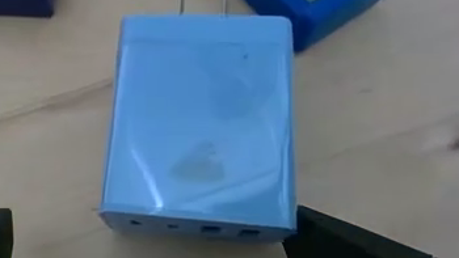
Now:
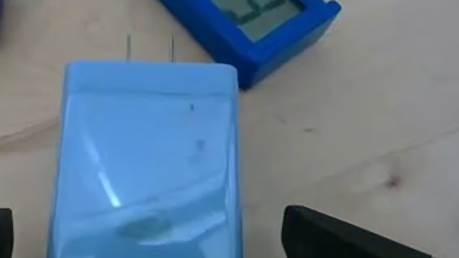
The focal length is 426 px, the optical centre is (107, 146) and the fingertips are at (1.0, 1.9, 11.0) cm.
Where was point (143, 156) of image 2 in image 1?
[197, 101]
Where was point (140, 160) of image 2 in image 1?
[194, 105]
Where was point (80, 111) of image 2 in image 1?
[134, 61]
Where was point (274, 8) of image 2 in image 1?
out of view
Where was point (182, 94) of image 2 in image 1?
[236, 45]
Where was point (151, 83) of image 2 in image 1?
[205, 33]
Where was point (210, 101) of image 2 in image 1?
[264, 51]
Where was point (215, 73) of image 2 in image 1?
[269, 25]
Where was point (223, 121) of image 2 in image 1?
[277, 69]
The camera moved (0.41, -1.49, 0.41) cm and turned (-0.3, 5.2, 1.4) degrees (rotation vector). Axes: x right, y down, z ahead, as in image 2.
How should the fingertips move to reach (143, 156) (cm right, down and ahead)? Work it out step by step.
In image 1: (197, 101)
Lens distortion: small
Without the rotation = (197, 101) rotated by (0.3, -5.2, -1.4) degrees = (156, 98)
Parallax in y = 98 - 156 = -58 px
Pixels from centre = 98 - 146 = -48 px
Depth = (focal length * move down - pixels from centre * move ahead) / parallax = (426 * (-1.49) - (-48) * 0.41) / (-58) = (-634.74 - (-19.68)) / (-58) = -615.06 / (-58) = 10.6 cm
Right of the camera = (x - centre x) * depth / focal length = (143 - 107) * 10.6 / 426 = 0.9 cm
Down from the camera = (y - centre y) * depth / focal length = (156 - 146) * 10.6 / 426 = 0.2 cm
Offset = (right, down, depth) - fingertips = (0.9, 0.2, 10.6) - (1.0, 1.9, 11.0) = (-0.1, -1.7, -0.4) cm
If I closed now, would that point be between the fingertips? maybe
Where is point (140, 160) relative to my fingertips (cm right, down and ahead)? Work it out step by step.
In image 1: (194, 105)
Lens distortion: small
Without the rotation = (194, 105) rotated by (0.3, -5.2, -1.4) degrees = (153, 102)
Parallax in y = 102 - 160 = -58 px
Pixels from centre = 102 - 146 = -44 px
Depth = (focal length * move down - pixels from centre * move ahead) / parallax = (426 * (-1.49) - (-44) * 0.41) / (-58) = (-634.74 - (-18.04)) / (-58) = -616.7 / (-58) = 10.6 cm
Right of the camera = (x - centre x) * depth / focal length = (140 - 107) * 10.6 / 426 = 0.8 cm
Down from the camera = (y - centre y) * depth / focal length = (160 - 146) * 10.6 / 426 = 0.3 cm
Offset = (right, down, depth) - fingertips = (0.8, 0.3, 10.6) - (1.0, 1.9, 11.0) = (-0.2, -1.6, -0.4) cm
If I closed now, would that point be between the fingertips? maybe
